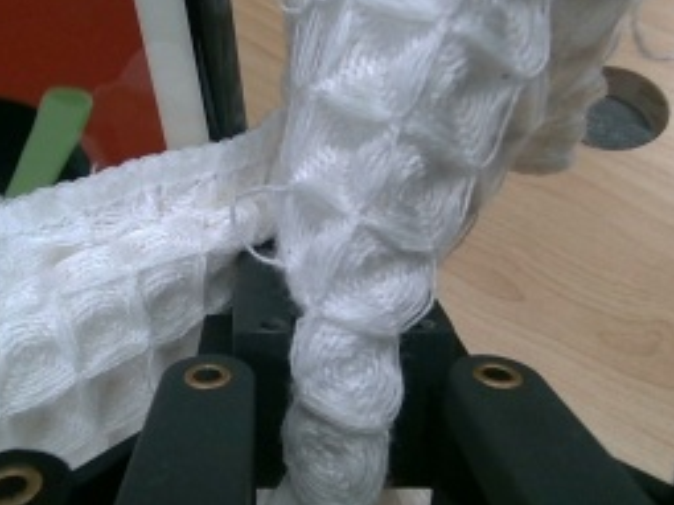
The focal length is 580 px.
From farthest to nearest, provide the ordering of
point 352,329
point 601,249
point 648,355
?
point 601,249 → point 648,355 → point 352,329

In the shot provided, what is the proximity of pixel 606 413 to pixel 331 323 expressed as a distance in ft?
0.556

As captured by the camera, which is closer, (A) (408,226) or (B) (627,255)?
(A) (408,226)

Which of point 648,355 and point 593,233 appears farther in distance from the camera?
point 593,233

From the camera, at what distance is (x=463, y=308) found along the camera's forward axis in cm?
23.1

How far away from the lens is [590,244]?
0.790 feet

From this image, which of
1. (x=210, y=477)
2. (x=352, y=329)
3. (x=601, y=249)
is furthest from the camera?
(x=601, y=249)

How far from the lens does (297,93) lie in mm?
76

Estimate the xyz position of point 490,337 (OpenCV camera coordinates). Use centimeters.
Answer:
(5.7, 3.2, 22.5)

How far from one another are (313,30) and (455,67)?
1.9 cm

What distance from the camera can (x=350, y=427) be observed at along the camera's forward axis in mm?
75

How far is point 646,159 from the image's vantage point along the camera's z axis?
258 millimetres

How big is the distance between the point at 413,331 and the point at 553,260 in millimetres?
174

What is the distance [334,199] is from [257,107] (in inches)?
8.93

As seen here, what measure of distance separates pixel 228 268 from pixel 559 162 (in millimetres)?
60

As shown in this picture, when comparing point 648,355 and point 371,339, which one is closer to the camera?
point 371,339

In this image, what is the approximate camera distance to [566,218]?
0.811ft

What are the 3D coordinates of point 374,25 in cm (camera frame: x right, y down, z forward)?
(0.4, -2.8, 7.1)

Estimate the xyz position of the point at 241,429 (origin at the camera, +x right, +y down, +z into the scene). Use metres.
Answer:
(-0.011, 0.019, 0.062)

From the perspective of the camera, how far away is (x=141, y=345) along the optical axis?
0.092m

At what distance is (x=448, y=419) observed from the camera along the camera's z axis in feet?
0.246

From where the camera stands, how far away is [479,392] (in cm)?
7.2
